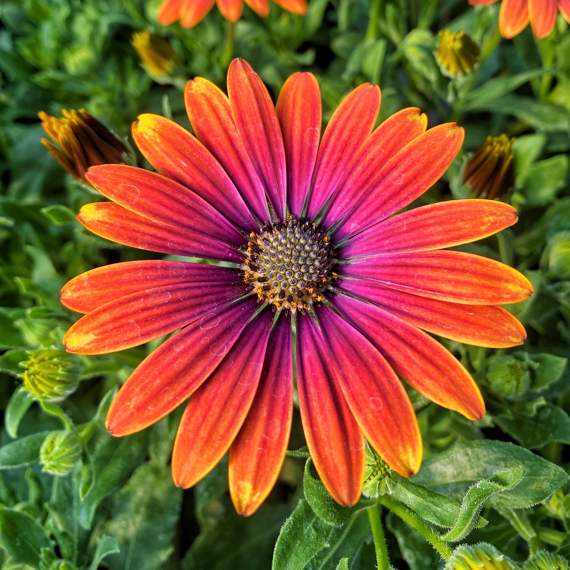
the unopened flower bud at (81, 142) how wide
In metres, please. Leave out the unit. 0.01
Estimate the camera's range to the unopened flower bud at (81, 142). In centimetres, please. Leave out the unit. 13
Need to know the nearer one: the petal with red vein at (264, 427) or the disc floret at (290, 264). petal with red vein
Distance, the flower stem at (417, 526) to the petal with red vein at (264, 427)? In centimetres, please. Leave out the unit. 3
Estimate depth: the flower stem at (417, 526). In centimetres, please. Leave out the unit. 12
